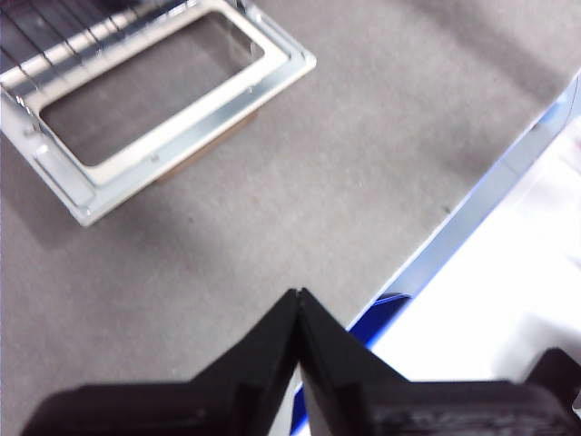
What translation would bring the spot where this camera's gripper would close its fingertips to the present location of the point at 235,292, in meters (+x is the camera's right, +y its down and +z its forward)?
(-0.060, 0.040, 0.270)

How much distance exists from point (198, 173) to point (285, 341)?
36.0cm

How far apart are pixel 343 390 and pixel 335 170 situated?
399 mm

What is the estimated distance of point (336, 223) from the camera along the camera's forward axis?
0.43 m

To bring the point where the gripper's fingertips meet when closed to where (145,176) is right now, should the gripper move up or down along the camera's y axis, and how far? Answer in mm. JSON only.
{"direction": "up", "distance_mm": 68}

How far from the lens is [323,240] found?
0.42 m

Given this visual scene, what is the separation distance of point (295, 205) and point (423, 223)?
0.14 m

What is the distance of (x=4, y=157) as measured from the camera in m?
0.41

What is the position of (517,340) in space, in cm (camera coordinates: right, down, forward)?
(21.5, 11.9, 40.5)

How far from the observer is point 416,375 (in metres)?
0.38

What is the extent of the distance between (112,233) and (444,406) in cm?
39.8

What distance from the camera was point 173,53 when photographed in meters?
0.49

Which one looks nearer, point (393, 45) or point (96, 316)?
point (96, 316)

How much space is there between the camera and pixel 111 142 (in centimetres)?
43.5

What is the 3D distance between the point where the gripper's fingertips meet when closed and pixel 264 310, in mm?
275

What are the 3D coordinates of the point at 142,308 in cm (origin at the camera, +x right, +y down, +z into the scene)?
(-14.1, 8.2, 37.7)

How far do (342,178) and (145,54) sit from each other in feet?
0.89

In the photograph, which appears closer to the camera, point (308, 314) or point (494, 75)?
point (308, 314)

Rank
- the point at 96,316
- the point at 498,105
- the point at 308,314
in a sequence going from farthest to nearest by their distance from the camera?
1. the point at 498,105
2. the point at 96,316
3. the point at 308,314

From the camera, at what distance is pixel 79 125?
1.436 feet

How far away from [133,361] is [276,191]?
0.686ft

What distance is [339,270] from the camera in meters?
0.41

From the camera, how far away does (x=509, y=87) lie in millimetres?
530

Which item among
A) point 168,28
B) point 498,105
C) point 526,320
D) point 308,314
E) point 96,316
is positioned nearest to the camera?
point 308,314

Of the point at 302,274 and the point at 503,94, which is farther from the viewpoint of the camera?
the point at 503,94

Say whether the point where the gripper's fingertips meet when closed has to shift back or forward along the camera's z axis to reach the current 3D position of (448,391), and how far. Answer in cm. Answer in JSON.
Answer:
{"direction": "back", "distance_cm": 6.8}

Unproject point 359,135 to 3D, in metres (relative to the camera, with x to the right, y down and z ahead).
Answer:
(0.071, -0.095, 0.475)
